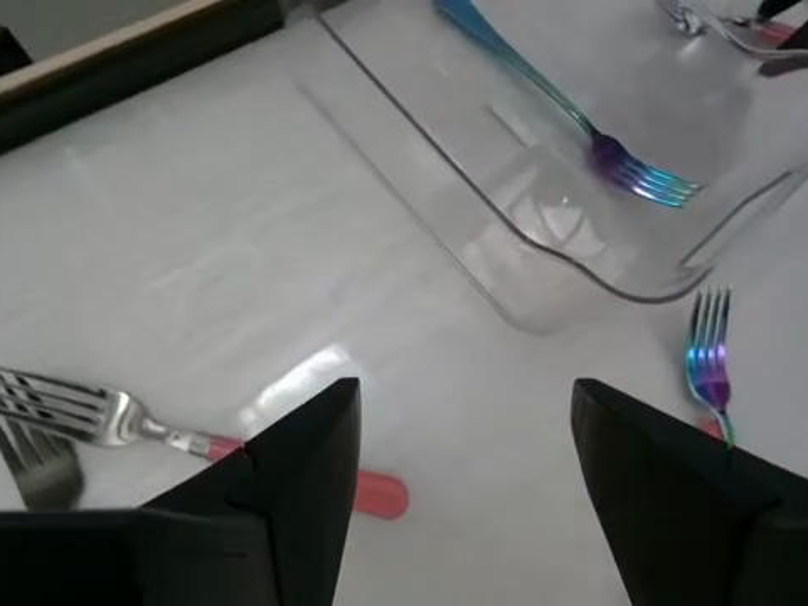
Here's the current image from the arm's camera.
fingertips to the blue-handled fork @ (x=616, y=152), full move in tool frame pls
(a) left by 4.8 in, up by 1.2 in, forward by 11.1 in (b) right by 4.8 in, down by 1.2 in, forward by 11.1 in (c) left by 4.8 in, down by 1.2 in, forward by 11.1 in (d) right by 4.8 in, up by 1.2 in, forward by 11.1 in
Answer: (d) right by 4.8 in, up by 1.2 in, forward by 11.1 in
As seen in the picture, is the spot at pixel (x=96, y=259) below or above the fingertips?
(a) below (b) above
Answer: (b) above
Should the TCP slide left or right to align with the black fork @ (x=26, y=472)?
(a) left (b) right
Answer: (a) left
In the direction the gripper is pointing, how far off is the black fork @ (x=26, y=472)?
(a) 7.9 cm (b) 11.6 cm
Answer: (b) 11.6 cm
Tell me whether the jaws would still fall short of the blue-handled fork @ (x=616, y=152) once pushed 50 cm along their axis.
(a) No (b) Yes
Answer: (a) No
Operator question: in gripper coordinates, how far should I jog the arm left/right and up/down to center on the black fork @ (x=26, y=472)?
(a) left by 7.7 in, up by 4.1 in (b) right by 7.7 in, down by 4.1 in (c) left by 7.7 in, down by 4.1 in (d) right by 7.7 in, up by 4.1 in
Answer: (c) left by 7.7 in, down by 4.1 in
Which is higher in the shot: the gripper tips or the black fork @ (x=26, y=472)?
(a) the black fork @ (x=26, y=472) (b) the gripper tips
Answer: (b) the gripper tips
